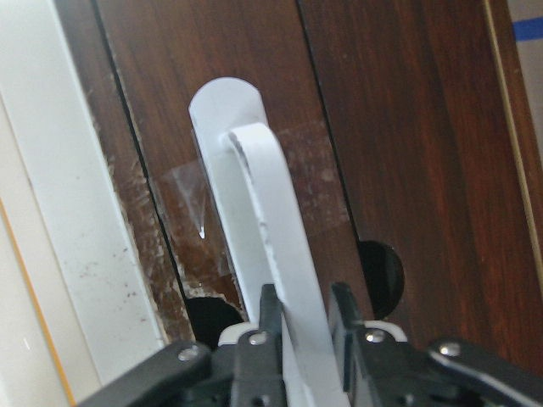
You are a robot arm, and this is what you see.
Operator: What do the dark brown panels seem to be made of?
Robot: They seem to be made of wood or a wood-look laminate.
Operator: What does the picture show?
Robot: It shows a black gripper at a white handle on dark brown wood-look panels.
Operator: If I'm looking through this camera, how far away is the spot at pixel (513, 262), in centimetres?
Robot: 20.7 centimeters.
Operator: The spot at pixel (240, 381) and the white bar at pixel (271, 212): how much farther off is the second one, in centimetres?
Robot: It's 5.2 centimeters deeper.
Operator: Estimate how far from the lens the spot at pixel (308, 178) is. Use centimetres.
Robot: 17.5 centimeters, roughly.
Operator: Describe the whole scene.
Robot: A black gripper reaches in from the bottom of the view, with its fingers on either side of a white handle. The handle is mounted on dark brown wood-look panels with dark round cutouts, and clear tape seems to be stuck around it. A worn white edge runs along the left, and a bit of blue shows at the top right.
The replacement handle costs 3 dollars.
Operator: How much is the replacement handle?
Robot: 3 dollars
